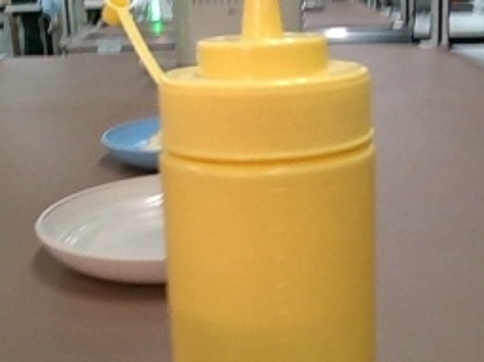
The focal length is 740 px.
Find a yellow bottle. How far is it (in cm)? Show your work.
Location: (266, 321)
Endpoints: (167, 288), (375, 255)
Apparent span = √((375 - 167)² + (288 - 255)²) = 211 px
Actual span ≈ 6.2 cm
Depth = focal length · actual span / apparent span = 740 · 6.2 / 211 = 21.7 cm
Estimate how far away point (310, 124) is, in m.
0.187
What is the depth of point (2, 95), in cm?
128.0
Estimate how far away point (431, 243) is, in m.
0.523
